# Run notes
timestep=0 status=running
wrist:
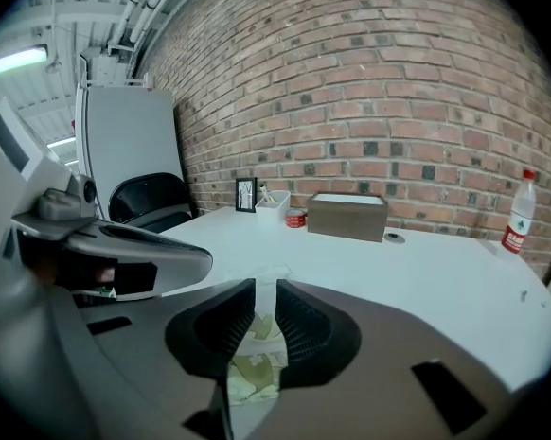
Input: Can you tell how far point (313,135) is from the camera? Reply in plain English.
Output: Somewhere near 40.8 cm.
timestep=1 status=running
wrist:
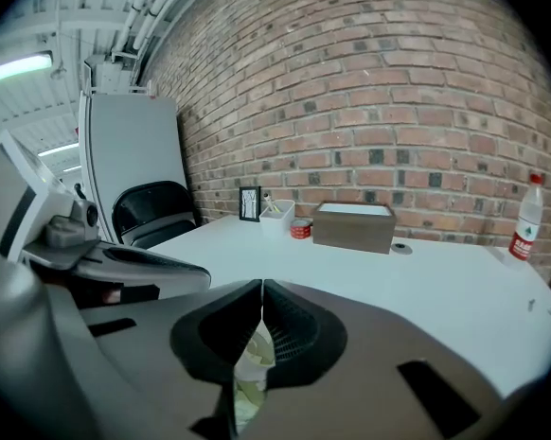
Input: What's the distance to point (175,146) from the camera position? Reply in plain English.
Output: It's 66.1 cm away.
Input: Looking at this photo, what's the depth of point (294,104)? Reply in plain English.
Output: The depth is 38.8 cm.
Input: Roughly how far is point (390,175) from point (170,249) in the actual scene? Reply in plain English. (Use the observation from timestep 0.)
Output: Just about 50.3 cm.
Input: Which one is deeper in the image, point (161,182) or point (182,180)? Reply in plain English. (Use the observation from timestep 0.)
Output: Point (182,180), it's more distant.
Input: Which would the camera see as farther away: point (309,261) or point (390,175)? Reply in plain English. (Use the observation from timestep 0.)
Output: Point (390,175) is farther.
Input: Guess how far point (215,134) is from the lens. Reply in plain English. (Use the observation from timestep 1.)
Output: 60.2 cm.
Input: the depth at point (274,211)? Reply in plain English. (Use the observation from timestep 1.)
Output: It's roughly 50.9 cm from the lens.
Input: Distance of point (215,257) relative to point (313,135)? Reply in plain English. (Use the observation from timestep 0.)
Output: ~45.6 cm
